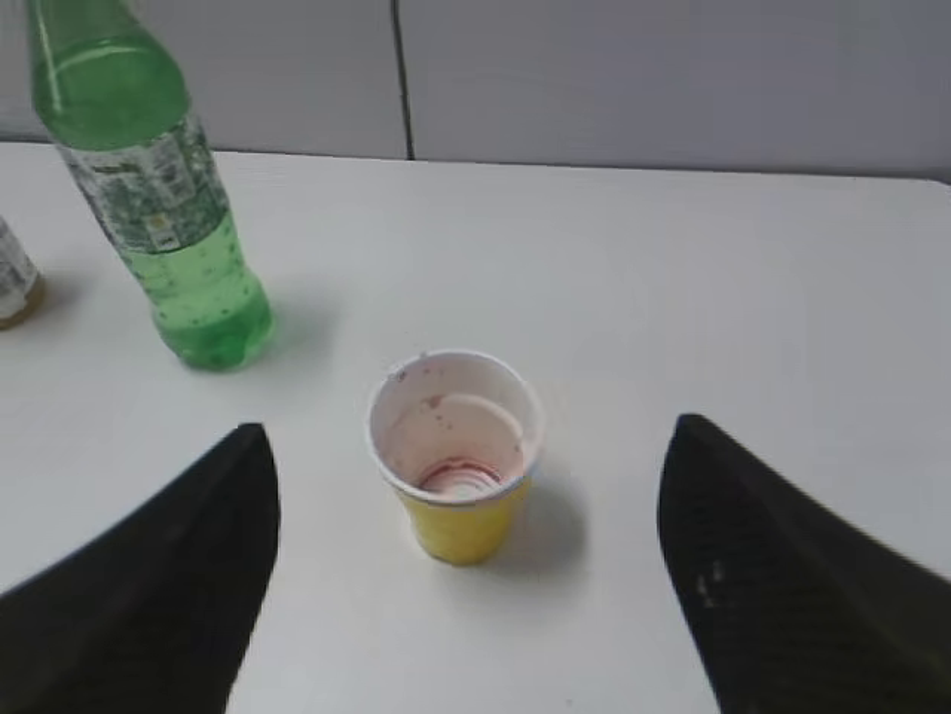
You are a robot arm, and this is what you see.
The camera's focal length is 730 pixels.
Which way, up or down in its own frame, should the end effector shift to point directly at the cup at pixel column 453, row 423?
down
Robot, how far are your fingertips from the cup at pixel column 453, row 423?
roughly 216mm
